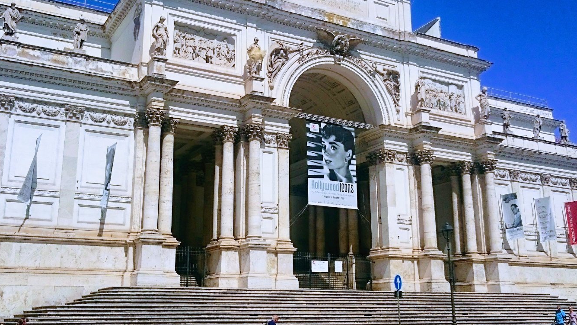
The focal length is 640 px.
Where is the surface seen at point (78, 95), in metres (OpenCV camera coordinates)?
(-8.96, -2.85, 27.27)

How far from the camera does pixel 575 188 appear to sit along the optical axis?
140ft

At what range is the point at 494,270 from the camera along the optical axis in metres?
35.2

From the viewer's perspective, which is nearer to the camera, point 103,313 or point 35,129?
point 103,313

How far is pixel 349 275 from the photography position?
114 ft

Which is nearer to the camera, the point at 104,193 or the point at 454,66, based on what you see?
the point at 104,193

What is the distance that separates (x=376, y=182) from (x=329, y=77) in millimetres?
6321

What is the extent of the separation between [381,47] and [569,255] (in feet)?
59.9

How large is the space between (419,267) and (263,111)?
1176cm

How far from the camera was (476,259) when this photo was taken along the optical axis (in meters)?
35.3

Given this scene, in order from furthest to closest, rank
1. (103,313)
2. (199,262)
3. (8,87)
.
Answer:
(199,262)
(8,87)
(103,313)

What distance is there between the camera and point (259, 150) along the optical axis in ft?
97.5

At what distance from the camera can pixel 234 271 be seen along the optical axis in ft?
92.9

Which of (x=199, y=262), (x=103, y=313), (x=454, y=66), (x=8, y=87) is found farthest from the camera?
(x=454, y=66)

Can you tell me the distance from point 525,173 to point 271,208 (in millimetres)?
19181

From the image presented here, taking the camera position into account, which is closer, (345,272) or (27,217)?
(27,217)

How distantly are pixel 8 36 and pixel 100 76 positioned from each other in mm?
4346

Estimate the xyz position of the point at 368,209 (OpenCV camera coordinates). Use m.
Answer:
(4.68, 2.72, 37.60)

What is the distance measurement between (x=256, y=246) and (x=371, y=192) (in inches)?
363

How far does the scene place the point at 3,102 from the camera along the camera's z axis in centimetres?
2579

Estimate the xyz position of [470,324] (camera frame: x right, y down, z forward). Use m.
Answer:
(7.84, 6.97, 27.85)

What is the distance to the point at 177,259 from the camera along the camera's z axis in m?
33.9

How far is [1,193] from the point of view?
25002 millimetres
